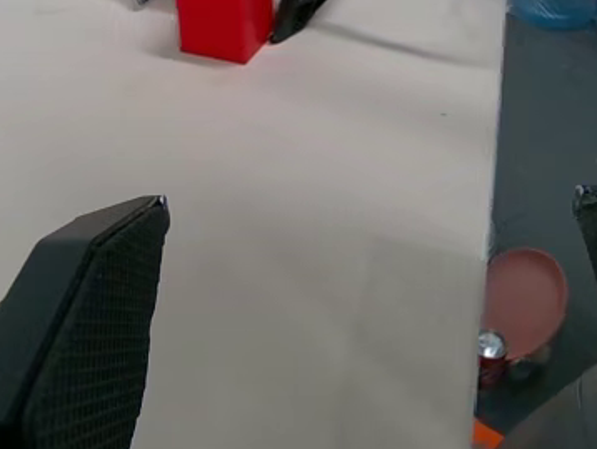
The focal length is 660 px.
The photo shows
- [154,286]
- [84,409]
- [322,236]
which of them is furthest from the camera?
[322,236]

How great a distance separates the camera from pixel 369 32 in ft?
0.942

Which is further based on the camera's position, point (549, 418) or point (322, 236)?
point (549, 418)

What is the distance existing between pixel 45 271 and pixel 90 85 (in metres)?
0.196

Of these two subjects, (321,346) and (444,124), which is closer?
(321,346)

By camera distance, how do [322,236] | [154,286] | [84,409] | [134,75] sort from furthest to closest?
[134,75] > [322,236] > [154,286] > [84,409]

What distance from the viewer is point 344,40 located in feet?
0.924

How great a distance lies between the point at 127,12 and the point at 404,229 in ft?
0.593

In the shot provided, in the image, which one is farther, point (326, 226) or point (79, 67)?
point (79, 67)

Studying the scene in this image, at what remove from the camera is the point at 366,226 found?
197 millimetres

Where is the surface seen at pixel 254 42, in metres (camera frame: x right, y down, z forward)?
(-0.018, -0.075, 0.265)

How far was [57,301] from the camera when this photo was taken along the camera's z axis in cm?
6.9

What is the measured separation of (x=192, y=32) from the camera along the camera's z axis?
26.3 cm

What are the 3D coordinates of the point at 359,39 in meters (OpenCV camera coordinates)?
(0.027, -0.082, 0.283)

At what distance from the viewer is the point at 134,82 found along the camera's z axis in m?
0.255

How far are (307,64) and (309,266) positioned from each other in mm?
113

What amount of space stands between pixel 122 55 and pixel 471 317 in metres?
0.180

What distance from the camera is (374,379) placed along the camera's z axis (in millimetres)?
158

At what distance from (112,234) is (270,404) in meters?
0.081

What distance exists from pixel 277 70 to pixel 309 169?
6.5 cm

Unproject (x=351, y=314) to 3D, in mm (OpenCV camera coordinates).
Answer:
(14, 23, 172)

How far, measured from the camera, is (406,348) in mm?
164

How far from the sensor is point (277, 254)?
187 mm
